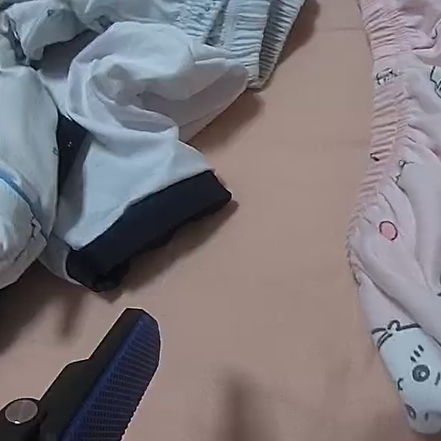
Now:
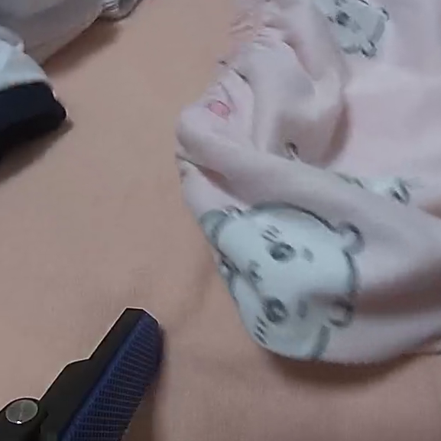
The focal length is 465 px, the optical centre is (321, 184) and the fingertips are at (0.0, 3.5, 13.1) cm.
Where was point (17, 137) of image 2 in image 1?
[189, 219]
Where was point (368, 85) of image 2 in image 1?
out of view
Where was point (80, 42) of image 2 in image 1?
[228, 116]
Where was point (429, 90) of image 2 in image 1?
out of view
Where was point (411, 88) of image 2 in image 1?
out of view
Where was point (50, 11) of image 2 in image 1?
[200, 94]
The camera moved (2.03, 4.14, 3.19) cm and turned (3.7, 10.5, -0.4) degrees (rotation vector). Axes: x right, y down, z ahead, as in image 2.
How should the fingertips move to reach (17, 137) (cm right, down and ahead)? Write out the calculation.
In image 1: (189, 219)
Lens distortion: too large to triangulate
Depth ≈ 13.6 cm
Right of the camera ≈ -10.6 cm
Down from the camera ≈ -1.7 cm
From the fingertips = (right, down, depth) - fingertips = (-10.6, -1.7, 13.6) - (0.0, 3.5, 13.1) = (-10.6, -5.2, 0.5) cm
Is that point where the fingertips would close? no
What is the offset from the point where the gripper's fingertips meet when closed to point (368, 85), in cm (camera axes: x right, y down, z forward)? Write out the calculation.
In image 1: out of view, so can't triangulate
Depth ≈ 14.4 cm
Right of the camera = (x - centre x) × depth / focal length = (368 - 321) × 14.4 / 465 = 1.5 cm
Down from the camera = (y - centre y) × depth / focal length = (85 - 184) × 14.4 / 465 = -3.1 cm
From the fingertips = (right, down, depth) - fingertips = (1.5, -3.1, 14.4) - (0.0, 3.5, 13.1) = (1.5, -6.6, 1.3) cm
Is that point where the fingertips would close? no
